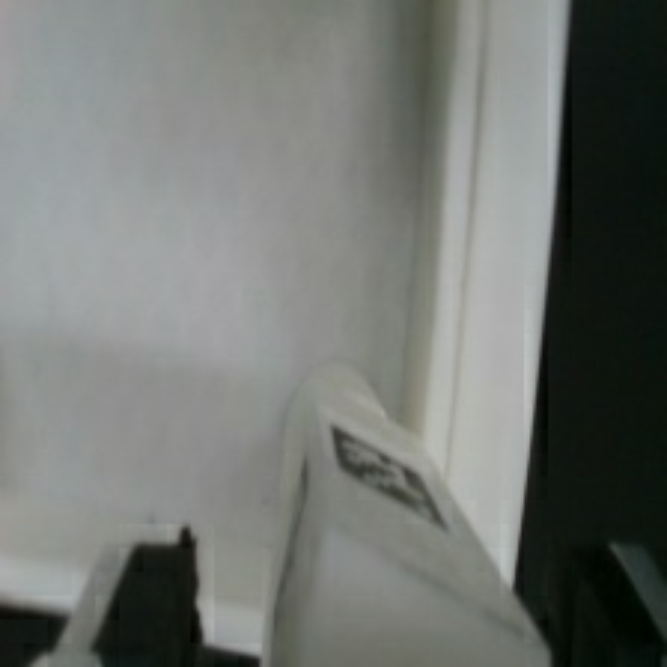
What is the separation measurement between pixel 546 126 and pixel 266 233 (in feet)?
0.256

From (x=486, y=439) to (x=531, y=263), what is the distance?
28mm

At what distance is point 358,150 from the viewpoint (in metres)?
0.142

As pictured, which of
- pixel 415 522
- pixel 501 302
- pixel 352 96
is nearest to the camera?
pixel 415 522

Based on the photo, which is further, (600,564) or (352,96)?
(352,96)

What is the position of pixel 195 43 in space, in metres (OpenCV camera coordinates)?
(-0.041, -0.046, 0.135)

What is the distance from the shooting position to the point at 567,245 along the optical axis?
150 mm

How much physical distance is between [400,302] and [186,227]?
6.6 centimetres

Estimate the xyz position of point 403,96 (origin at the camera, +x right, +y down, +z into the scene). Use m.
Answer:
(0.020, -0.039, 0.142)

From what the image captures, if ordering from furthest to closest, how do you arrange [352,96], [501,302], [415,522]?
[352,96], [501,302], [415,522]

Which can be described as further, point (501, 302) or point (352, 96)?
point (352, 96)

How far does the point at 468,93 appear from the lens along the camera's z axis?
11.8 cm

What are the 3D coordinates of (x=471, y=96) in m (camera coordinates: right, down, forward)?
(0.033, -0.033, 0.118)

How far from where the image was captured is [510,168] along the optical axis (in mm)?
118

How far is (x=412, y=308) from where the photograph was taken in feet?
0.474

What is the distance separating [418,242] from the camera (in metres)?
0.143

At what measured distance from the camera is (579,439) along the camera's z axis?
0.509 feet

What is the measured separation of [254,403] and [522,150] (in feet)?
0.281

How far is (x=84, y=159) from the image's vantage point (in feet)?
0.440

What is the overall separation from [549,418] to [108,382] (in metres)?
0.137

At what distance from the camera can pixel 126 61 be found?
13.3 cm

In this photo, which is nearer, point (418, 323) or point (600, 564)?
point (600, 564)
